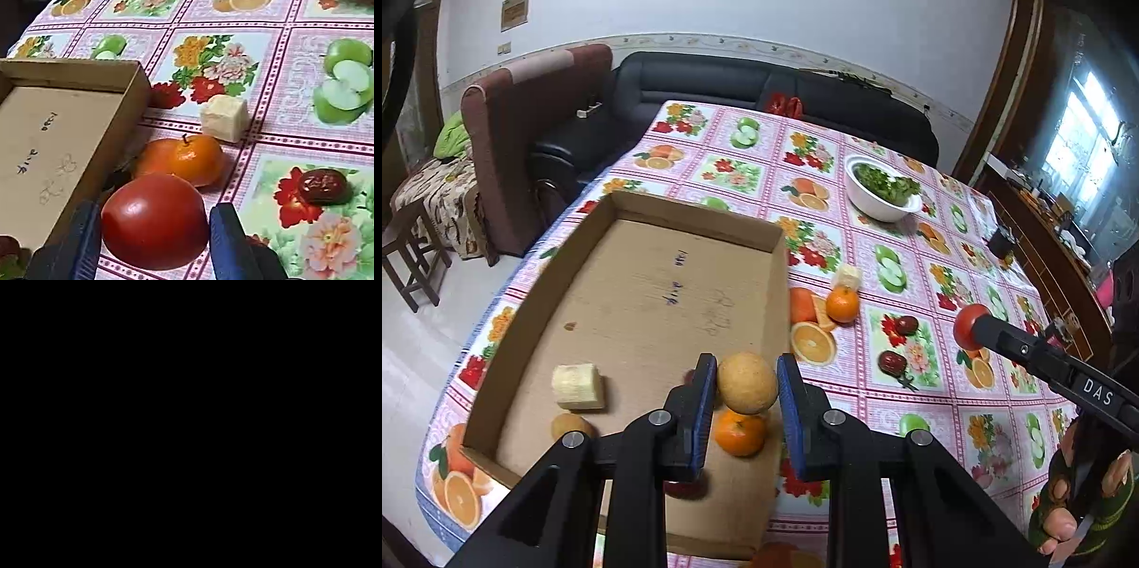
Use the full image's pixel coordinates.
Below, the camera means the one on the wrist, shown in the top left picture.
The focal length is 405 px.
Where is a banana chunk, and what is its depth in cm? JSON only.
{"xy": [224, 117], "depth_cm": 27.4}
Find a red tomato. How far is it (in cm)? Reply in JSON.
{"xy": [155, 219], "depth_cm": 11.8}
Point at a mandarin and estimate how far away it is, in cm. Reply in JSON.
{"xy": [189, 160], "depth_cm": 26.2}
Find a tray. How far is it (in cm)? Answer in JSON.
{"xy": [24, 155], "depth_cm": 36.6}
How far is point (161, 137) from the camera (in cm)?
32.3
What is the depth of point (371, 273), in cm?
18.7
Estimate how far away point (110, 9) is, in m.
0.489
